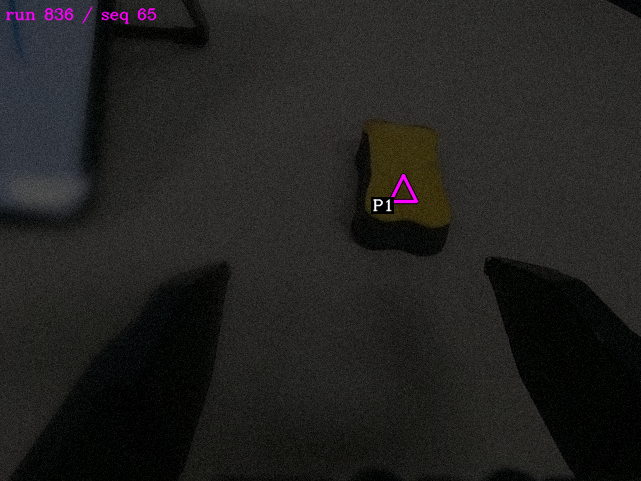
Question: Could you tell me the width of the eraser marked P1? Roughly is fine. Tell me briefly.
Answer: Somewhere near 4 centimetres.

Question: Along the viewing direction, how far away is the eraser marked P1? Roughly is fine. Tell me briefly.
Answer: 17 centimetres.

